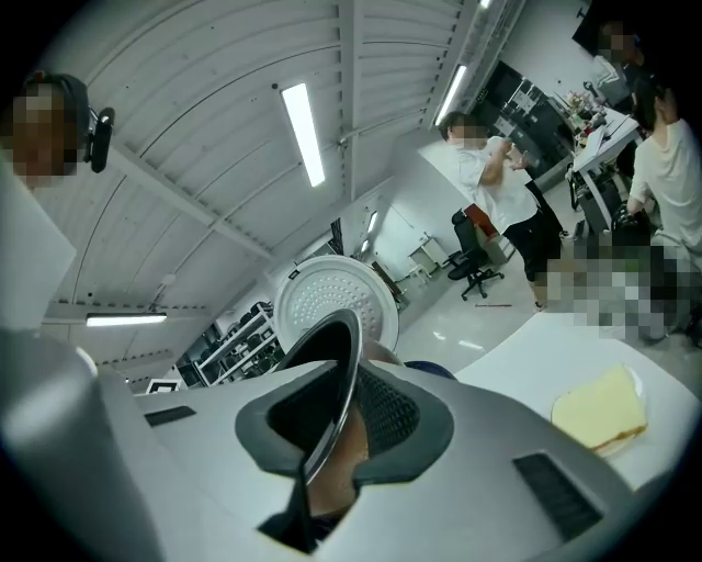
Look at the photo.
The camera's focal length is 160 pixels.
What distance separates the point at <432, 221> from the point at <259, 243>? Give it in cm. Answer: 355
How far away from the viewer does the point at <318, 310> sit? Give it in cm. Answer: 34
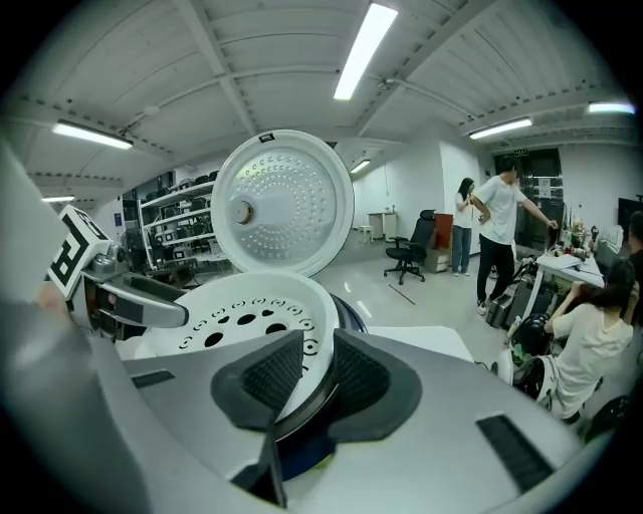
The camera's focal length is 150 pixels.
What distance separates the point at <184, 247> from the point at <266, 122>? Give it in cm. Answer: 279
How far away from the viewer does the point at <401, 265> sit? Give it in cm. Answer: 230
